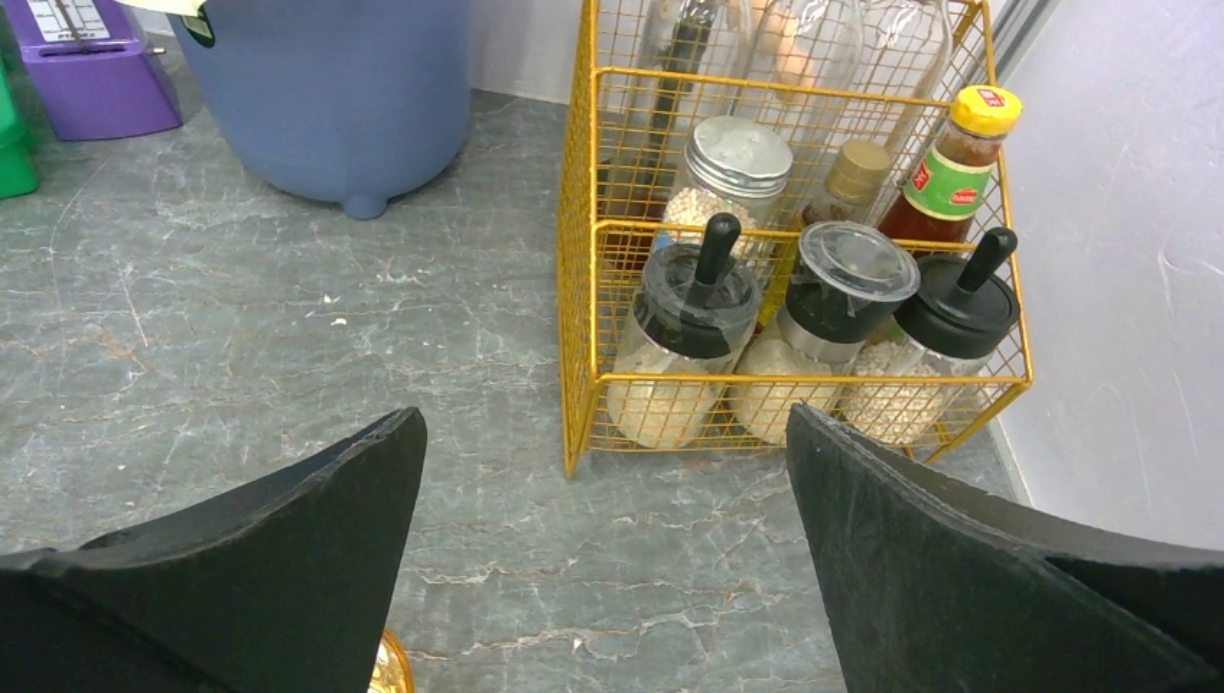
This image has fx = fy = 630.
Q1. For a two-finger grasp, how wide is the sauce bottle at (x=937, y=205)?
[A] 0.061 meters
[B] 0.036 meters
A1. [B] 0.036 meters

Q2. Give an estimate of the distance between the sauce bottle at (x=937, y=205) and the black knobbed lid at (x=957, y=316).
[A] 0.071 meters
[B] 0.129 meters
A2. [A] 0.071 meters

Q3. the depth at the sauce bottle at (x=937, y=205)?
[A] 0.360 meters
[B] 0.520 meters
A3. [A] 0.360 meters

